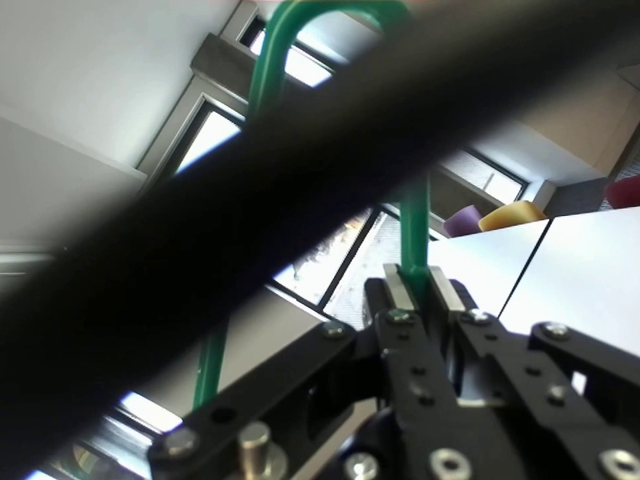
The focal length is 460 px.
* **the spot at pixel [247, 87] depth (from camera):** 3.3 metres
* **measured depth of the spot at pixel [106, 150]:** 2.8 metres
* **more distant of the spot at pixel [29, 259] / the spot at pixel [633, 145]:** The spot at pixel [633, 145]
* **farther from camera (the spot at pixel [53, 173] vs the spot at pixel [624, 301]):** The spot at pixel [53, 173]
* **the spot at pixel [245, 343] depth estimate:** 3.4 metres
